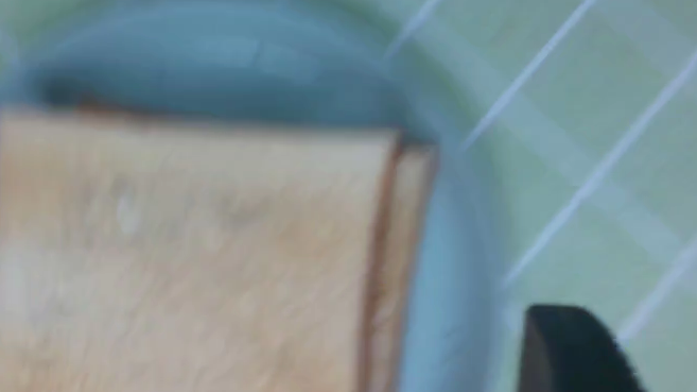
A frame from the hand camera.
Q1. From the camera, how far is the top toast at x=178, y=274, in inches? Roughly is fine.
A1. approx. 10 inches

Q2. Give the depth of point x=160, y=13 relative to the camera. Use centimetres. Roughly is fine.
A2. approx. 29 centimetres

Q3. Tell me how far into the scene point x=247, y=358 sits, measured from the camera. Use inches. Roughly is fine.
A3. approx. 10 inches

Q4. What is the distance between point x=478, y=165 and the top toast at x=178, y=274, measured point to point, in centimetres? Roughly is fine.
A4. approx. 11 centimetres

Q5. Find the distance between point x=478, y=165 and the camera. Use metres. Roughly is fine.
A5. approx. 0.31 metres

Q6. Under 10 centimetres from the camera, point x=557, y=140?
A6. no

